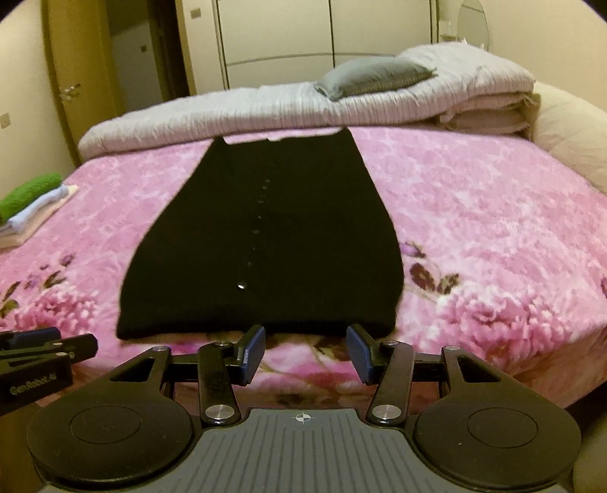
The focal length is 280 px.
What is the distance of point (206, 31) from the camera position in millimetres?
1634

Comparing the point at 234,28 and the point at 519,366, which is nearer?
the point at 519,366

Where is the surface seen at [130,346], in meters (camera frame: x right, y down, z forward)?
(-0.208, 0.101, 0.282)

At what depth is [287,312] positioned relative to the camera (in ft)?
0.946

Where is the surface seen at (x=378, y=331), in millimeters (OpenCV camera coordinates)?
(74, 69, 267)

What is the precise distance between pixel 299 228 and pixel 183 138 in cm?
77.6

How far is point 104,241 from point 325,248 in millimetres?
446

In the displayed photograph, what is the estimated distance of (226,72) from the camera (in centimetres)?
192.1

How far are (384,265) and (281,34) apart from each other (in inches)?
91.14

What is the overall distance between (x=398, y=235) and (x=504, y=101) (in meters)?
0.945

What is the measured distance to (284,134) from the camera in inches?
33.35

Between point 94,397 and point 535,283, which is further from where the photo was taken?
point 535,283

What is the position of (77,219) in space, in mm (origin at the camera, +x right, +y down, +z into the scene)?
(-610, -116, 577)

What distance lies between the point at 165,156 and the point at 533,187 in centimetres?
113.0

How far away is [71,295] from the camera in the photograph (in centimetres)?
34.4

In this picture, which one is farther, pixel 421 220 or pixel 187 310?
pixel 421 220

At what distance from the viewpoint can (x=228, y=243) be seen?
0.398 metres

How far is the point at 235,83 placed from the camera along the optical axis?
2.004 metres

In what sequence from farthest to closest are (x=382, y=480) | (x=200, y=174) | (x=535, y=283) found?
(x=200, y=174) > (x=535, y=283) > (x=382, y=480)

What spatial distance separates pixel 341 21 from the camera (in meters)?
1.644

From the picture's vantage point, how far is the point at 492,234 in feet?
1.280

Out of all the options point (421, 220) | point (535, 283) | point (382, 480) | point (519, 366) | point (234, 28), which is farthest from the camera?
point (234, 28)

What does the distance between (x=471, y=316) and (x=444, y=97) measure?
2.800 ft
